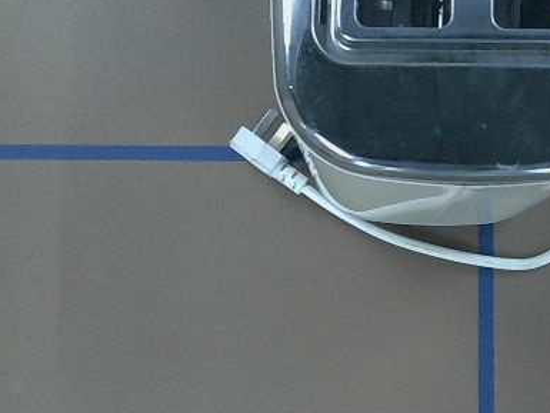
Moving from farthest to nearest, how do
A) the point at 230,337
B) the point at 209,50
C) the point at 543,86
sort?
1. the point at 209,50
2. the point at 230,337
3. the point at 543,86

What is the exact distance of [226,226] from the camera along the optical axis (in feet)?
1.46

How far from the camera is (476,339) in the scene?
41.1 centimetres

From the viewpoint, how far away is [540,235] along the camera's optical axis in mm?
413

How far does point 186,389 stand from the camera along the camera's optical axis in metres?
0.43

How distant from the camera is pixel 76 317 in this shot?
450mm

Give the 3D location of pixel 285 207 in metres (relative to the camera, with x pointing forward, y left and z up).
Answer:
(0.440, -0.007, -0.001)

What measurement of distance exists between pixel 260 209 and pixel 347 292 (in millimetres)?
79

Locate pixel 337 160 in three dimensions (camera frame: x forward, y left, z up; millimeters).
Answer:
(260, -25, 18)

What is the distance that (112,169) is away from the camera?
0.46 m

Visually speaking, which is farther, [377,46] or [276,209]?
[276,209]

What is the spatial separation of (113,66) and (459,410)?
324 millimetres

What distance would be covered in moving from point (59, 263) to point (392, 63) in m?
0.29

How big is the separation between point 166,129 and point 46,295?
0.14 metres

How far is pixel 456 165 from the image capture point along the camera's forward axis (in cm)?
24.9

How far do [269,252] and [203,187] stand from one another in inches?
2.43

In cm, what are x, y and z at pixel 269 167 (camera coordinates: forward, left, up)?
(41.8, 0.3, 2.4)

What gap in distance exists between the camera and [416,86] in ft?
0.83

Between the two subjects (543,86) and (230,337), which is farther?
(230,337)

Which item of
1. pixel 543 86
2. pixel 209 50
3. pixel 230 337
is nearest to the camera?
pixel 543 86

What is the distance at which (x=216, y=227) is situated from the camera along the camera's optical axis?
0.44 m

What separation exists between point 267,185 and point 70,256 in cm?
14.0

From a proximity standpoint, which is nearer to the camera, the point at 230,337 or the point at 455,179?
the point at 455,179
